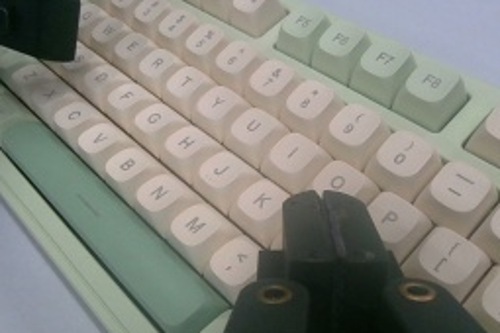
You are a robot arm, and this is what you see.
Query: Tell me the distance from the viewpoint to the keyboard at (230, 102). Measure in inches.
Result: The keyboard at (230, 102) sits about 5.9 in away.
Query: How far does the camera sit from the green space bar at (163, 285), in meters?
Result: Its depth is about 0.121 m.
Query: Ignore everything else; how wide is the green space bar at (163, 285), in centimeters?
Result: Just about 1.7 cm.
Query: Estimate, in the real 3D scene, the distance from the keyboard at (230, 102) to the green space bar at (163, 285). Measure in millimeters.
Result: The distance is about 69 mm.
